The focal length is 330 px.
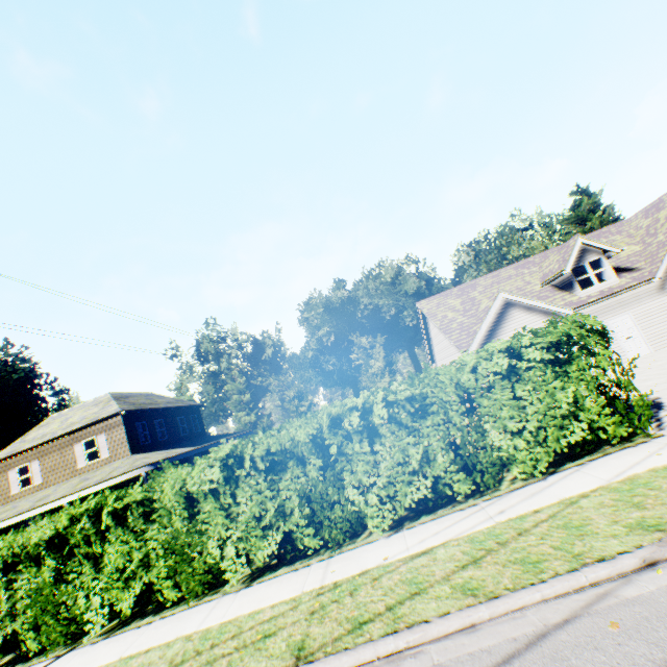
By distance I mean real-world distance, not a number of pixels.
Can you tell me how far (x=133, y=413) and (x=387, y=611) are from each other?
23.7 meters

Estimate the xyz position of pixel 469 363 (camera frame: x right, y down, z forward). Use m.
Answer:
(3.34, 0.73, 8.18)

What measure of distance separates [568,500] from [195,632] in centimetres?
761

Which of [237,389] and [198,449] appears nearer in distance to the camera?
[198,449]

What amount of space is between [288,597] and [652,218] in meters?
26.9

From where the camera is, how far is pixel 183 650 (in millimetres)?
6086

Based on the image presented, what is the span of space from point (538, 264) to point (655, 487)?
19.8 meters

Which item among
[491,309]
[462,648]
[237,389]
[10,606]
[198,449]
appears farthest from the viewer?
[237,389]

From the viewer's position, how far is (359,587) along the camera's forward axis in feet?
19.5

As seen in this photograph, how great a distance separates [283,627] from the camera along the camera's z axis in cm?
561

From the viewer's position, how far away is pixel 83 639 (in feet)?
28.3

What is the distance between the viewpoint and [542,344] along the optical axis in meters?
8.04

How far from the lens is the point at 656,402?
31.7ft

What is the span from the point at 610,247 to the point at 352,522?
756 inches

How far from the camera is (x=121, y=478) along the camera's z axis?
18.4 m

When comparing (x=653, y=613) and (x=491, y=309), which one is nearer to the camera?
(x=653, y=613)

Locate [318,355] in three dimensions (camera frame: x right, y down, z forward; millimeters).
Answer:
(-2506, 3716, 55312)

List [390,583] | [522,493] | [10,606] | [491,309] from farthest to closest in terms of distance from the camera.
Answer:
[491,309], [10,606], [522,493], [390,583]

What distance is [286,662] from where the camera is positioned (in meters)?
4.78

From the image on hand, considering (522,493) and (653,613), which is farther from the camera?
(522,493)

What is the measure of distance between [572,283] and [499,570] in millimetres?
17984

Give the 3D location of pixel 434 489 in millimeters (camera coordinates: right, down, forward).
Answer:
(2417, 3745, 8016)

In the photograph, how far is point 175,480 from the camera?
8.45 metres
